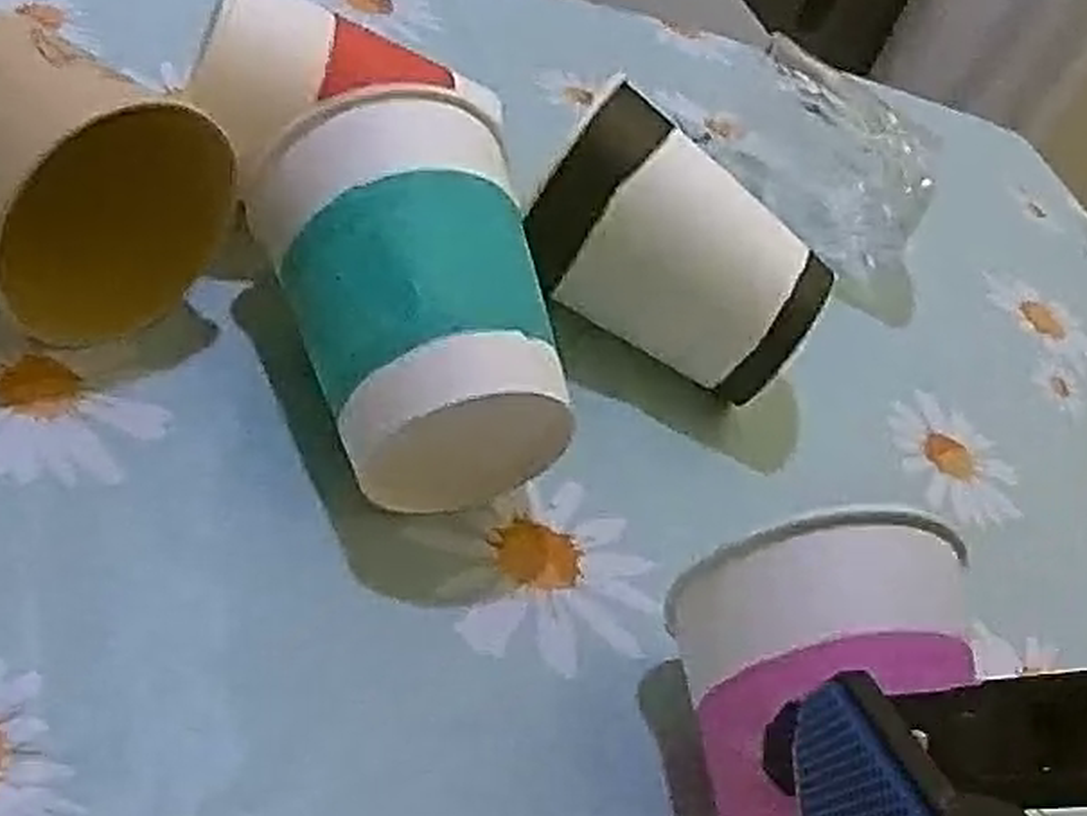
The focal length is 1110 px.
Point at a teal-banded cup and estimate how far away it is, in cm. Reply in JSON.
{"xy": [385, 212], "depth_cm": 26.4}
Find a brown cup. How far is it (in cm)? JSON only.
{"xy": [85, 187], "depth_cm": 28.1}
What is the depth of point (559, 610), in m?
0.269
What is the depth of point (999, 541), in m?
0.340
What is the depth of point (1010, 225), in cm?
53.0
